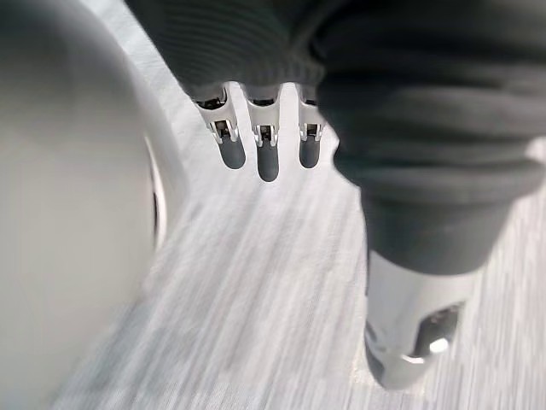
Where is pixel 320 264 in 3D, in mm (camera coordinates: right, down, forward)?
(113, 146, 723)

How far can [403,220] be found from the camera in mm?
54

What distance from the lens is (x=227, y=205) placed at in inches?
23.11

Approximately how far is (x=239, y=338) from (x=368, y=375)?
1.540 feet

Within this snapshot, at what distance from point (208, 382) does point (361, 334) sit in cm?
47.1

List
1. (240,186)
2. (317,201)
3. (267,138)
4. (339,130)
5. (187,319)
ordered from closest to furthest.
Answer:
(339,130), (267,138), (187,319), (240,186), (317,201)

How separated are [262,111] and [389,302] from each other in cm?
13.6

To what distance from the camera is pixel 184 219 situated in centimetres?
53.2

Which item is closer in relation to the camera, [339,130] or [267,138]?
[339,130]

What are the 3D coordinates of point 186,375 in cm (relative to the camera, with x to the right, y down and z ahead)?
(-18.4, 31.9, 50.6)

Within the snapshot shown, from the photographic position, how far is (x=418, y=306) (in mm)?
61

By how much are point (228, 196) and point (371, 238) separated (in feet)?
1.796

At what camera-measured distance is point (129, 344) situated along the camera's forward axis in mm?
461

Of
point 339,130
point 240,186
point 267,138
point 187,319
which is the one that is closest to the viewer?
point 339,130

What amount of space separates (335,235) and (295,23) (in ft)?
2.458

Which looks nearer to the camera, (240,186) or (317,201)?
(240,186)

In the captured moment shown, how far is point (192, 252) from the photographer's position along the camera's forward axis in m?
0.535

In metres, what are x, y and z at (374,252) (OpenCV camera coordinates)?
(0.023, 0.010, 0.064)

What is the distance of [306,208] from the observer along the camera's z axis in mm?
716

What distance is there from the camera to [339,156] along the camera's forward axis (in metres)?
0.058

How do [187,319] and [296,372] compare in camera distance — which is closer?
[187,319]

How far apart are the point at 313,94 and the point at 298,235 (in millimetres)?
630

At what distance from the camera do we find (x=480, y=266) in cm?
5.8
